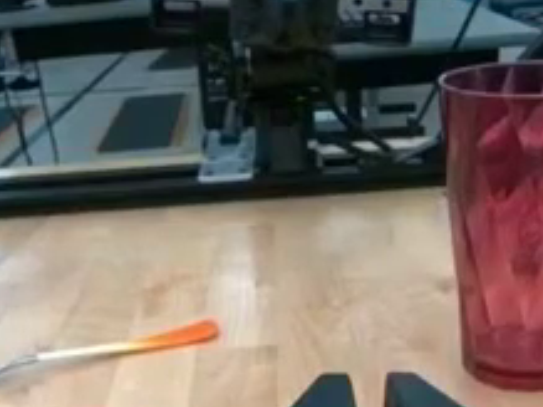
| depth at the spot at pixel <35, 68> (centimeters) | 127 |
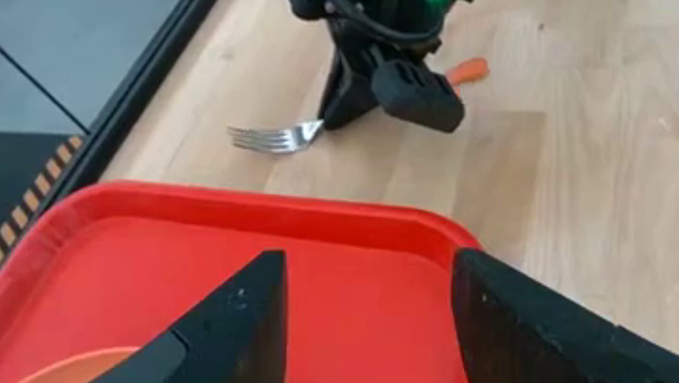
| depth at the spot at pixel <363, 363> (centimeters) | 36 |
